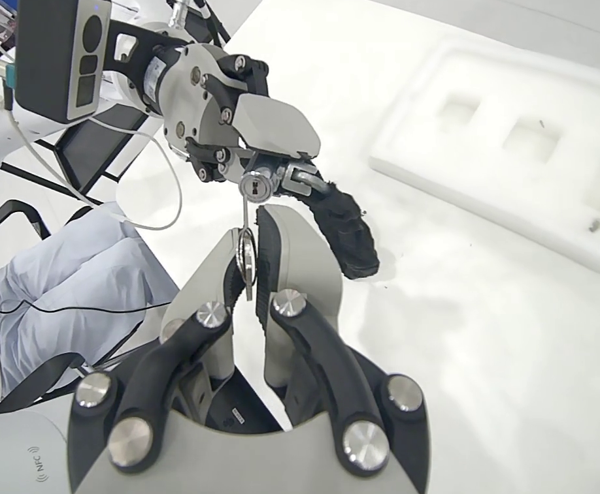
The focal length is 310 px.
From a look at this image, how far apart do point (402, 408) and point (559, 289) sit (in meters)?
0.402

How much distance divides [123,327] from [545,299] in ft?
2.618

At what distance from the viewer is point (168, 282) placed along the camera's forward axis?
2.468 feet

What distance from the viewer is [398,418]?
0.068m

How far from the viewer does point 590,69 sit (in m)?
0.358

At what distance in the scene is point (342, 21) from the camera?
0.523 metres

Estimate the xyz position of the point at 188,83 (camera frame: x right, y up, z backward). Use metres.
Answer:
(-0.078, 0.115, -0.200)

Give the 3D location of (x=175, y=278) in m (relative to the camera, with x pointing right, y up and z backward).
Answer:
(-0.222, -0.054, -0.536)

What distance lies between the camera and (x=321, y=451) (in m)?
0.062

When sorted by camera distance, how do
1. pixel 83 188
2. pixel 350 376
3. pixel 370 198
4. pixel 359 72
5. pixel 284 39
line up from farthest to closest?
pixel 83 188 → pixel 284 39 → pixel 359 72 → pixel 370 198 → pixel 350 376

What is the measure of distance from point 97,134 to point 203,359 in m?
1.302

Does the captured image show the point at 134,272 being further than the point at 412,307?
Yes

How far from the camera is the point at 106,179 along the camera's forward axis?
61.38 inches

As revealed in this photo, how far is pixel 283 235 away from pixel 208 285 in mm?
29

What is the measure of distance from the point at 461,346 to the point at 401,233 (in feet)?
0.503

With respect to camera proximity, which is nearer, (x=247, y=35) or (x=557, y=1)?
(x=247, y=35)

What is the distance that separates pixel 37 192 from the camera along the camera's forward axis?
177.9 centimetres

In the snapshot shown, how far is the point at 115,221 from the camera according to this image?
2.425ft

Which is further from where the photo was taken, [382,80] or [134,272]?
[134,272]

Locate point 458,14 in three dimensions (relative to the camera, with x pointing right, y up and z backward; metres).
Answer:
(0.588, 0.858, -1.111)

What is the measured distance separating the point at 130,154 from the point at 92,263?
107.0cm

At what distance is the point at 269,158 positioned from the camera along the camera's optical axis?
0.178 metres

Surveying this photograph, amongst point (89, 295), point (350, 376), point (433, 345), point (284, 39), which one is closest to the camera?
point (350, 376)
